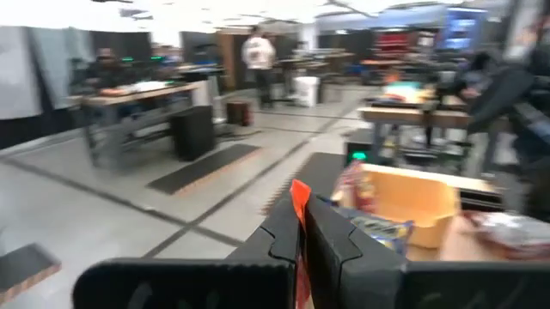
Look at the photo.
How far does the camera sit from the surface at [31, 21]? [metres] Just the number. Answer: 3.82
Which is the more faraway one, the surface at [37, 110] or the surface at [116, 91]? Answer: surface at [37, 110]
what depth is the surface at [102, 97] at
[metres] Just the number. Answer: 2.93
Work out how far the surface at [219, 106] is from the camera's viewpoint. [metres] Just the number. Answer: 4.88
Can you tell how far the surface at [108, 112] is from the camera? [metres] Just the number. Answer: 2.94
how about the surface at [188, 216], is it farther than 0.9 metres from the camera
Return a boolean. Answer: True
